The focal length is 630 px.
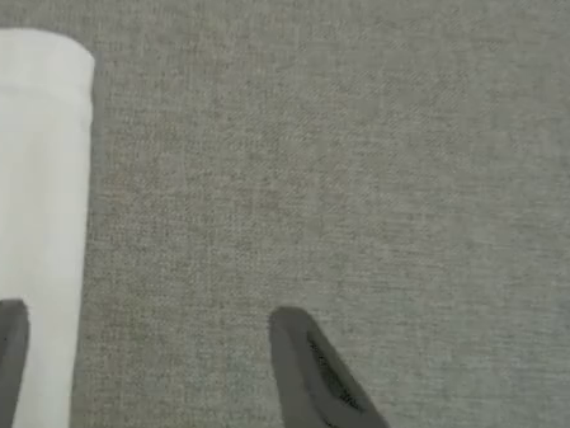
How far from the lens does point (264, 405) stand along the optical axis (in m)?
0.141

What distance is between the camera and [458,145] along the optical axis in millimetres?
176

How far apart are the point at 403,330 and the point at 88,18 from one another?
0.111m

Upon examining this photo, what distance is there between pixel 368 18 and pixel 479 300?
0.080 meters

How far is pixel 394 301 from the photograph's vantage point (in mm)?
157

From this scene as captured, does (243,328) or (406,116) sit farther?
(406,116)

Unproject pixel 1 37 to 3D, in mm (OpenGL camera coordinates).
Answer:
(-70, 45, -149)

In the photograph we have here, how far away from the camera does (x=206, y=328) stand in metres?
0.143

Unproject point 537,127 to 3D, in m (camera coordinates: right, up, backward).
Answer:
(0.063, 0.022, -0.184)

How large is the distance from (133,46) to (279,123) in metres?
0.043

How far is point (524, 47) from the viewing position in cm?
19.2

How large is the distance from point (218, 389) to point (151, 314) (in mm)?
23

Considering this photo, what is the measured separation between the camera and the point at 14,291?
5.05 inches

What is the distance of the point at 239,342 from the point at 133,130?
2.28 inches

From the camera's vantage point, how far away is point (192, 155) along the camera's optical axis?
6.10 inches

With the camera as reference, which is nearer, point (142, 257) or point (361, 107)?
point (142, 257)

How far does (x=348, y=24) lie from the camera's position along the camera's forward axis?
18.0cm

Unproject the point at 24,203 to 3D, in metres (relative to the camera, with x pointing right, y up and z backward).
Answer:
(-0.059, 0.003, -0.136)

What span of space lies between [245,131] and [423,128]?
1.81 inches

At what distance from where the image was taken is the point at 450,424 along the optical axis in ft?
0.499
